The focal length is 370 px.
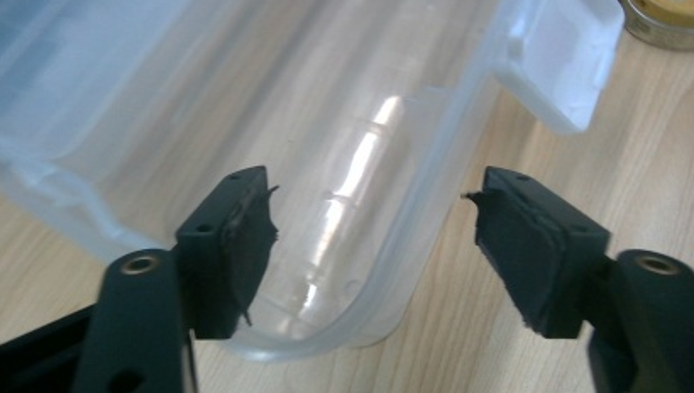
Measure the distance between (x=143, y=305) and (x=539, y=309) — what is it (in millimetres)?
78

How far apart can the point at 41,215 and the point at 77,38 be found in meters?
0.196

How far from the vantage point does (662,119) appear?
0.193m

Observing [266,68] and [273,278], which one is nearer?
[273,278]

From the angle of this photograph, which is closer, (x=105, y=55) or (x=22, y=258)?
(x=22, y=258)

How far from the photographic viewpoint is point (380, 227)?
209 millimetres

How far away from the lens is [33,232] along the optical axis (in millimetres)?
276

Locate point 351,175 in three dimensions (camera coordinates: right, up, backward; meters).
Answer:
(0.003, 0.013, -0.227)

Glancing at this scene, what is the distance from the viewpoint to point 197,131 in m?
0.274

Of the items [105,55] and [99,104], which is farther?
[105,55]

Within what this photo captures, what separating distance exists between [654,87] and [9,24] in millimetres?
590

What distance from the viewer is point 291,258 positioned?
21.5 cm

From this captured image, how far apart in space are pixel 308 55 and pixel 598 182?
0.678 feet

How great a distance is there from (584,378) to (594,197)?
3.42 inches

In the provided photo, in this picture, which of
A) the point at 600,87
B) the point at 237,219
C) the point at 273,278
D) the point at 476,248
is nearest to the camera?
the point at 237,219

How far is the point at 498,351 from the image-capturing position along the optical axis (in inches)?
6.72

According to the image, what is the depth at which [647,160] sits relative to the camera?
0.614 feet

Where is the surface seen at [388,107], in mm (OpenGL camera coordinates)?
(27, 58, -239)

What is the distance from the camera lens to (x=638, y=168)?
18.7cm

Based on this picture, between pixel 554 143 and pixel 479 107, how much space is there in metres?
0.047

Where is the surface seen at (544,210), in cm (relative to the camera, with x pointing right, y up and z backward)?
(4.4, -0.3, -8.1)

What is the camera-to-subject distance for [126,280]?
67 mm

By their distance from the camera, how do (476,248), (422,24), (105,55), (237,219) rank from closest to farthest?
(237,219) → (476,248) → (422,24) → (105,55)
